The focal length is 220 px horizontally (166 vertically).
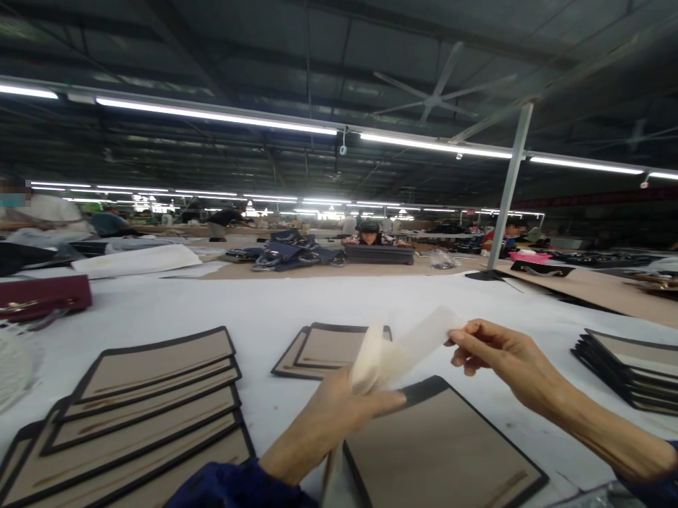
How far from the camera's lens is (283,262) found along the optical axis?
3.985ft

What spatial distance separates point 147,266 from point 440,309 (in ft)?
4.263

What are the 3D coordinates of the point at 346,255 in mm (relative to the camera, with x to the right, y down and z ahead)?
(57, 11, 1452)

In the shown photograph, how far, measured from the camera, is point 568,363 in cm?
38.0

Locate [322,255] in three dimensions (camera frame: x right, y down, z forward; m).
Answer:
(-0.090, 0.010, 1.345)

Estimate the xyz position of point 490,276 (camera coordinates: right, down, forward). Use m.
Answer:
(0.749, 0.146, 1.003)

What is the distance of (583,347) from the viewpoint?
39.3 cm

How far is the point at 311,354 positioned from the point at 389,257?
3.674ft

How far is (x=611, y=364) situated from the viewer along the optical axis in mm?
325

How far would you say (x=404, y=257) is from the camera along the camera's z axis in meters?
1.442

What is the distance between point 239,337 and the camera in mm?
492

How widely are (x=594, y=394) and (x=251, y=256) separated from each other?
5.003ft

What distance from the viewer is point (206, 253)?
1.372 m

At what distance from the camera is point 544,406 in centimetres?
16.2

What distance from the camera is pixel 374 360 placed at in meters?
0.253
